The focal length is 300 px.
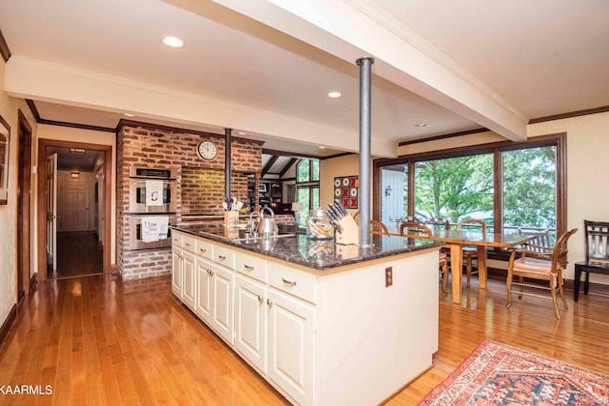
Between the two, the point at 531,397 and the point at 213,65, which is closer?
the point at 531,397

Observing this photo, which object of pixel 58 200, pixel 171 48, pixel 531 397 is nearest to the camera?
pixel 531 397

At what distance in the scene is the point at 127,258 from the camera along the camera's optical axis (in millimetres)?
4401

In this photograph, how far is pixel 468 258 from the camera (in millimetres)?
4036

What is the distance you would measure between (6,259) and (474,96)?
4732 millimetres

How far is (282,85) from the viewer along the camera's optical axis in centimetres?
320

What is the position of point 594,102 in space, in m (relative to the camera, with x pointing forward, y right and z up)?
(3.71, 3.64, 1.25)

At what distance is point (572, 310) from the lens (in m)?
3.24

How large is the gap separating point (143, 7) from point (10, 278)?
2.82 meters

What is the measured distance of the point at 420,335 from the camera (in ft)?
6.67

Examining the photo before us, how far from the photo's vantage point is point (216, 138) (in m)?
5.32

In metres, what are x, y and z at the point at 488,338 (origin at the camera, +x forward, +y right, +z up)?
(2.56, 1.58, -1.17)

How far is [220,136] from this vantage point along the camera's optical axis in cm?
536

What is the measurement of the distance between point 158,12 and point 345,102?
2.37 m

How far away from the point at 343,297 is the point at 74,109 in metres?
4.31

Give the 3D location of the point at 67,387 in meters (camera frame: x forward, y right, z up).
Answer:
(1.87, -1.48, -1.15)

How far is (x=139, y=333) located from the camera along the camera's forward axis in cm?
261

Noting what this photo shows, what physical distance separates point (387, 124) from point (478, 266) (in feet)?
8.18

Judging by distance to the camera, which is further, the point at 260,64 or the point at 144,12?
the point at 260,64

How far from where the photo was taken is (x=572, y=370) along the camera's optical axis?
2.07 m

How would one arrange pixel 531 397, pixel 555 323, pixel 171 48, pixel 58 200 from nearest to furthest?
pixel 531 397 < pixel 171 48 < pixel 555 323 < pixel 58 200

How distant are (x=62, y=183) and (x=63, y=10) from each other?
34.6 ft

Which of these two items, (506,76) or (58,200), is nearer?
(506,76)
